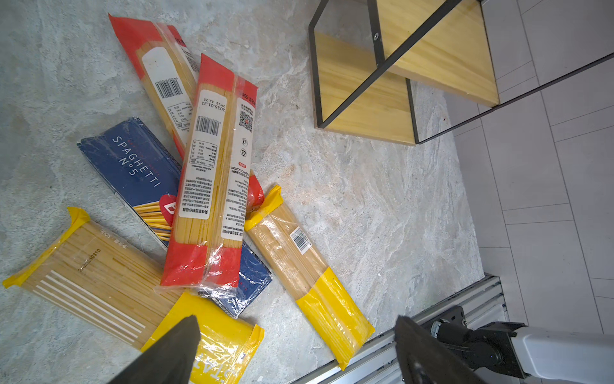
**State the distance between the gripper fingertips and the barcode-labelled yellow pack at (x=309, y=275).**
~25.7 centimeters.

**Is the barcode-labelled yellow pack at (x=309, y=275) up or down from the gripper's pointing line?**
Down.

